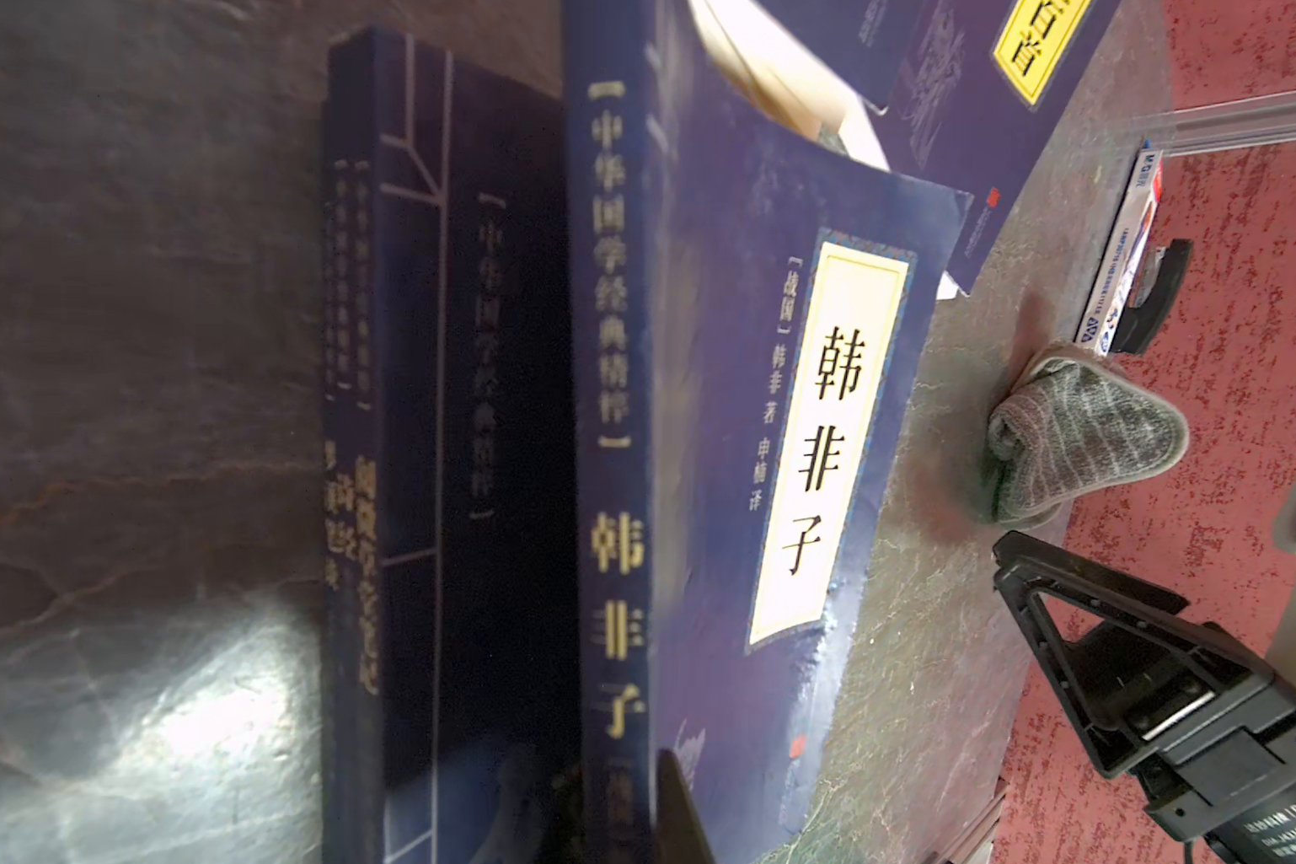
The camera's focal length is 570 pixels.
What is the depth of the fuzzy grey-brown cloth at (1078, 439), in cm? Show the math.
Actual size ≈ 9.3 cm
Opposite edges: (1043, 352), (1098, 488)
Size in pixels = √((1098 - 1043)² + (488 - 352)²) = 147 px
Depth = focal length × actual size / size in pixels = 570 × 9.3 / 147 = 36.1 cm
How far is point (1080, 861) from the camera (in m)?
0.642
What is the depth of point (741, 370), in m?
0.110
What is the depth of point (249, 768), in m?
0.108
